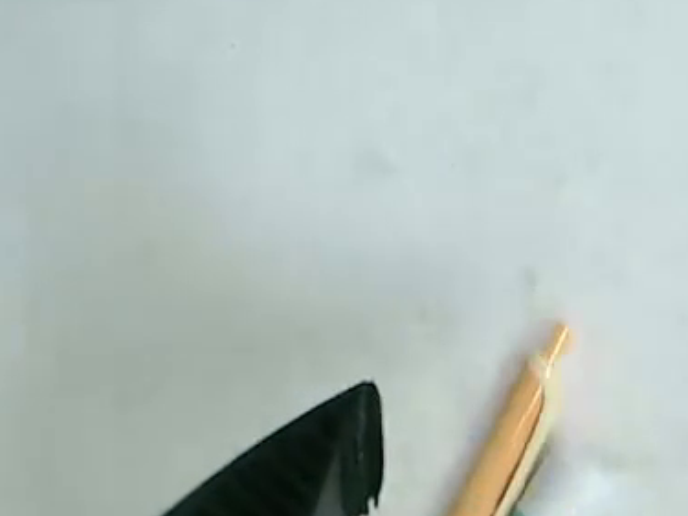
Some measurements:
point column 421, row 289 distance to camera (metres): 0.25
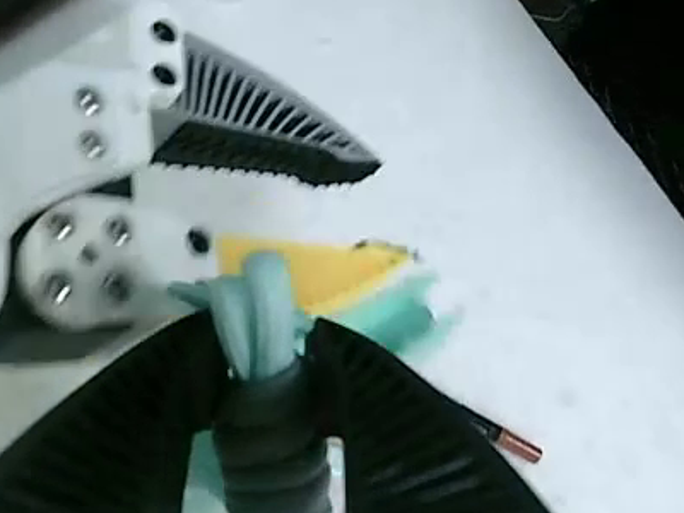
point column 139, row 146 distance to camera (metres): 0.15
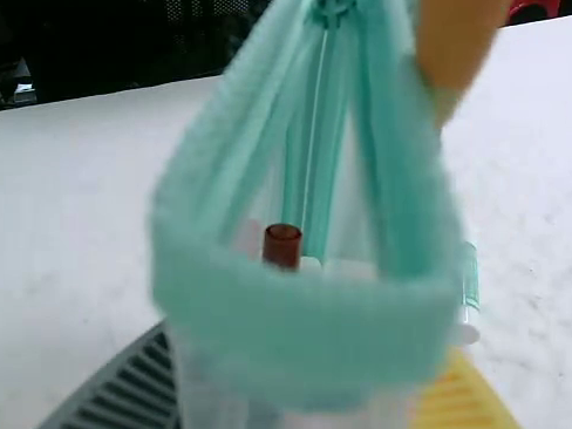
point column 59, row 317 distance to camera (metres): 0.30
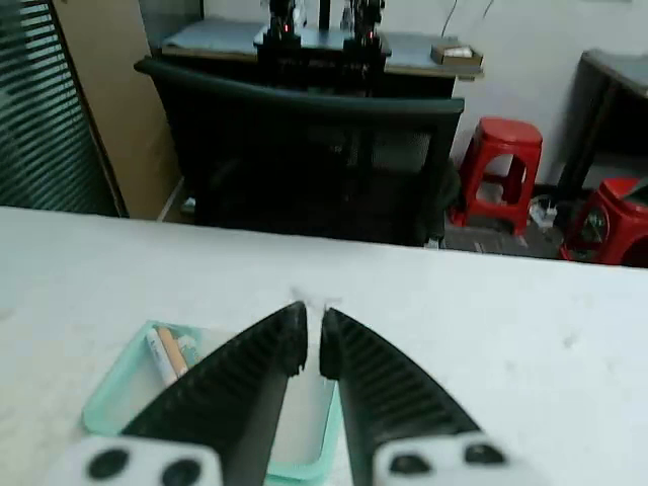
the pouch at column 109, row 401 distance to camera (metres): 0.41
